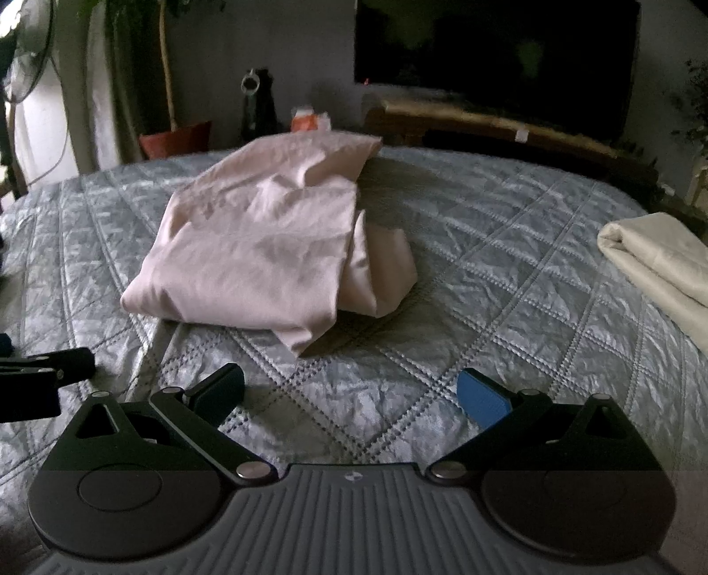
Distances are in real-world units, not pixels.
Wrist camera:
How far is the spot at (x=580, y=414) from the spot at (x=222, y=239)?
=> 22.6 cm
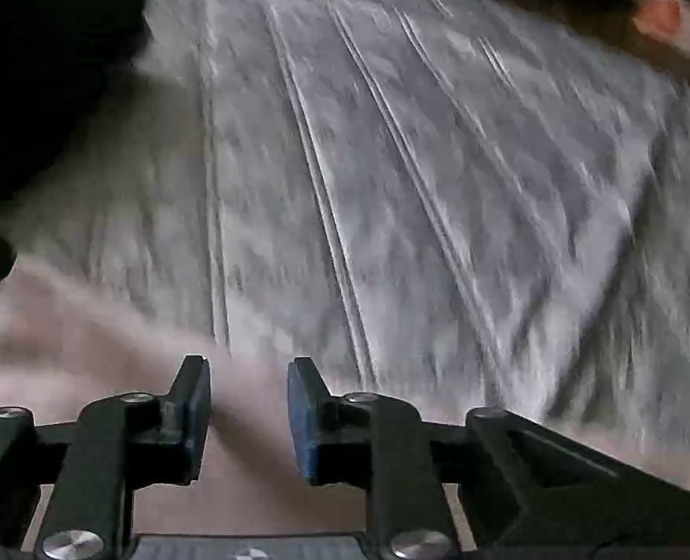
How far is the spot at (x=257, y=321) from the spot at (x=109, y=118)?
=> 16.5 cm
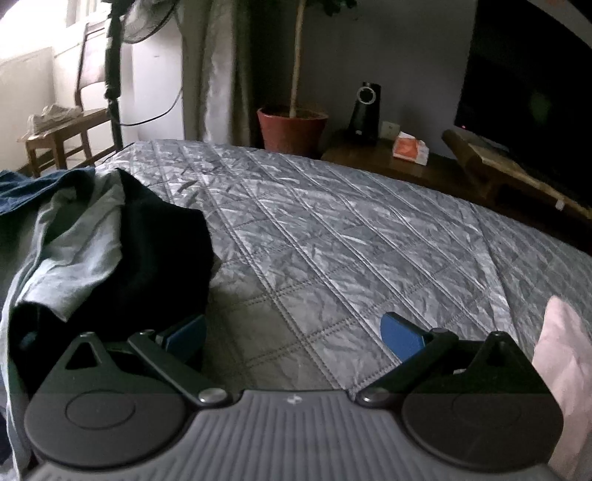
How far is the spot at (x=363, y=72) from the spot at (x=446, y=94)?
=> 41.5 cm
